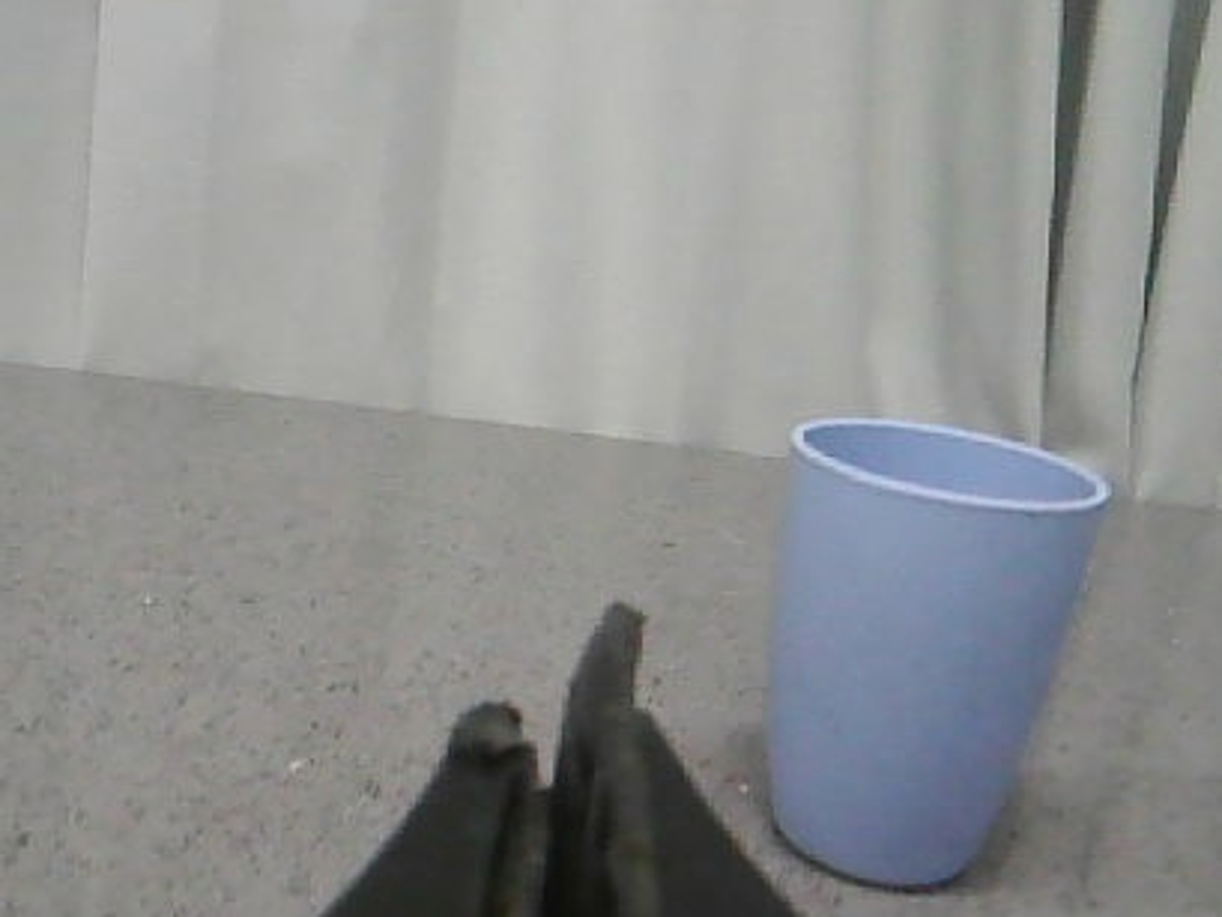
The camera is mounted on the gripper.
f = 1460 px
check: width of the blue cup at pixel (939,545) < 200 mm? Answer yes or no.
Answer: yes
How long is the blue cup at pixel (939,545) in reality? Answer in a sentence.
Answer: Physically, the blue cup at pixel (939,545) is about 122 mm in length.
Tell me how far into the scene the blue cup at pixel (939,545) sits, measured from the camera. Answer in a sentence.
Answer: The distance between the lens and the blue cup at pixel (939,545) is 335 mm.
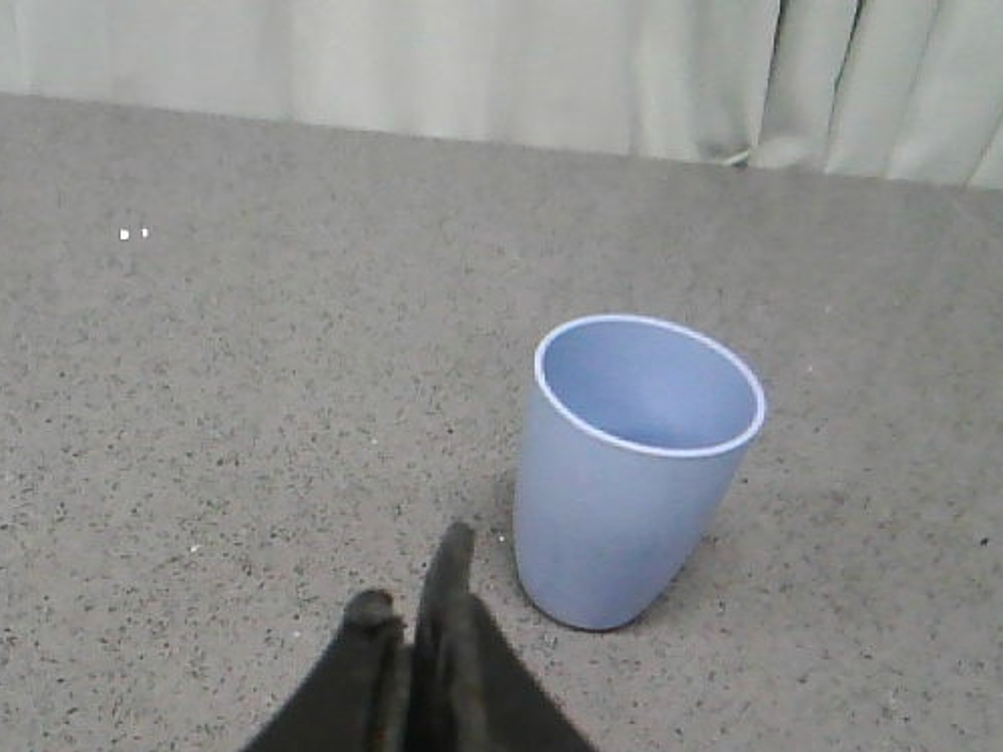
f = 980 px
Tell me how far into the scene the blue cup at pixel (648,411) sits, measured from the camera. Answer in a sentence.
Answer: The distance between the lens and the blue cup at pixel (648,411) is 381 mm.
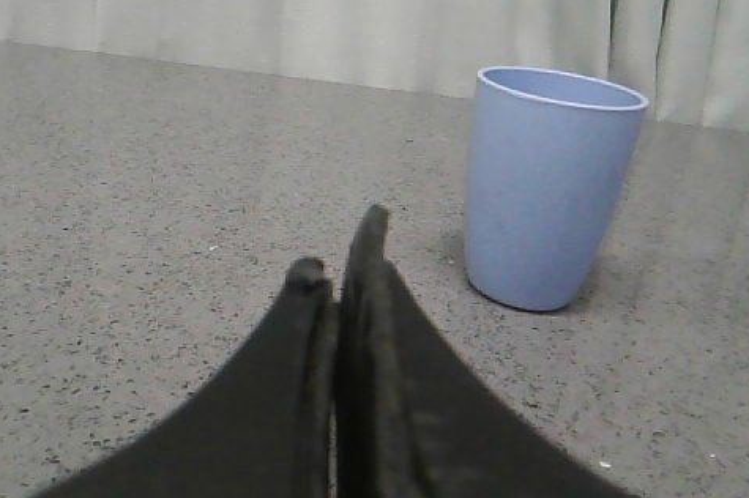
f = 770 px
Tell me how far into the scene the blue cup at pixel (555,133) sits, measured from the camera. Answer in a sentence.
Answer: The distance between the lens and the blue cup at pixel (555,133) is 330 mm.
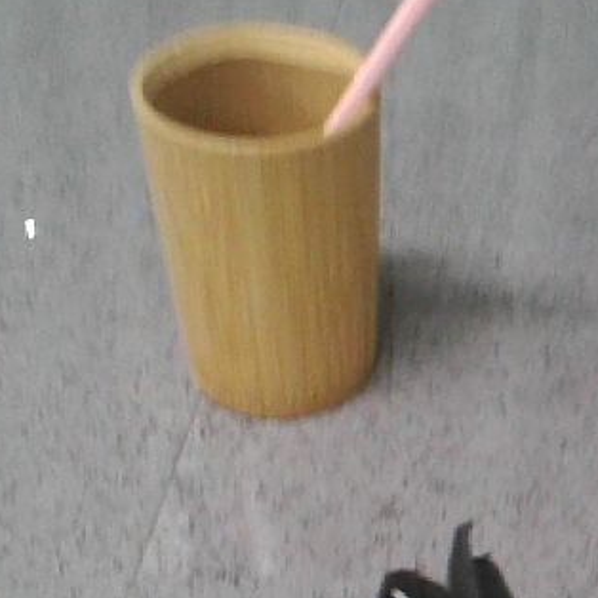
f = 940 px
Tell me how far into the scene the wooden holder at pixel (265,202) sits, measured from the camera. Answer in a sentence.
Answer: The distance between the lens and the wooden holder at pixel (265,202) is 297 mm.
